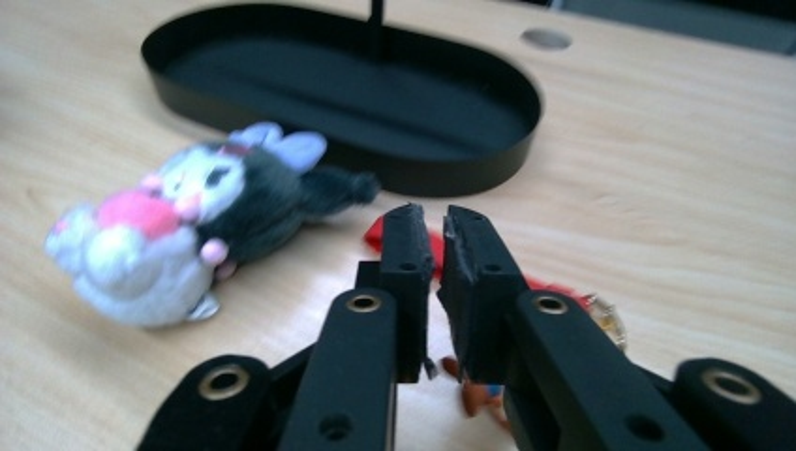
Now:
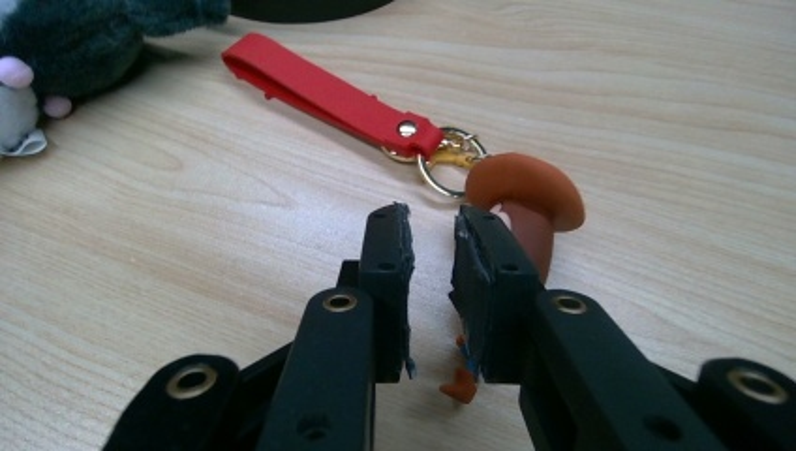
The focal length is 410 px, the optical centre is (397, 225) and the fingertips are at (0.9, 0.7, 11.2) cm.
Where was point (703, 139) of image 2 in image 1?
out of view
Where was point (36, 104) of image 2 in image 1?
[214, 270]
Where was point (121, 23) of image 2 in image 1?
[299, 210]
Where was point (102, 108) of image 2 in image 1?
[259, 269]
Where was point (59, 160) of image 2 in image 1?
[223, 322]
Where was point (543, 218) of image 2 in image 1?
out of view
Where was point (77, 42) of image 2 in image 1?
[267, 227]
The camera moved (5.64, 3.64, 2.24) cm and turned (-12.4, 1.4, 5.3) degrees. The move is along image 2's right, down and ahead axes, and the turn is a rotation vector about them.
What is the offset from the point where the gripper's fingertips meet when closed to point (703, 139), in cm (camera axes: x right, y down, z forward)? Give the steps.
Same point in image 1: out of view, so can't triangulate
Estimated depth: about 17.3 cm
Right of the camera: about 13.1 cm
Down from the camera: about -3.6 cm
Offset = (right, down, depth) - fingertips = (13.1, -3.6, 17.3) - (0.9, 0.7, 11.2) = (12.2, -4.3, 6.1) cm
Between the fingers? no
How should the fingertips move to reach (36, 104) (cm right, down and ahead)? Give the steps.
Same point in image 1: (214, 270)
Lens distortion: small
Corrected for the turn = (214, 270) rotated by (12.4, -1.4, -5.3) degrees = (204, 198)
Parallax in x = 204 - 36 = 168 px
Pixels from centre = 204 - 397 = -193 px
Depth = (focal length * move right - pixels from centre * move ahead) / parallax = (410 * 5.64 - (-193) * 2.24) / 168 = (2312.4 - (-432.32)) / 168 = 2744.72 / 168 = 16.3 cm
Right of the camera: about -14.5 cm
Down from the camera: about -4.9 cm
Offset = (right, down, depth) - fingertips = (-14.5, -4.9, 16.3) - (0.9, 0.7, 11.2) = (-15.4, -5.6, 5.1) cm
Between the fingers? no
